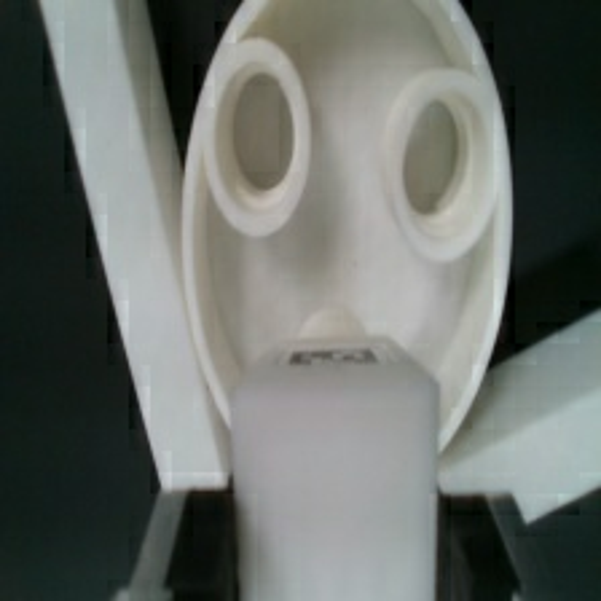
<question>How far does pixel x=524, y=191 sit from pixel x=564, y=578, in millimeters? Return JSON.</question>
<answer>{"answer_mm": 98}</answer>
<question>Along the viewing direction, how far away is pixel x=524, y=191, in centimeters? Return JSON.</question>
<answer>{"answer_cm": 15.8}</answer>
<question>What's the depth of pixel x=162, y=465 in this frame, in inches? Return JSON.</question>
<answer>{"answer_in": 5.5}</answer>
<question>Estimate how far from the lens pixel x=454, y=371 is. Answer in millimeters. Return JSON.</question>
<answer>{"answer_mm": 145}</answer>
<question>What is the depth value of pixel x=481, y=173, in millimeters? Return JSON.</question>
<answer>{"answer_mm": 134}</answer>
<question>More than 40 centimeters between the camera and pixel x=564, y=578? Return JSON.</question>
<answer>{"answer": false}</answer>
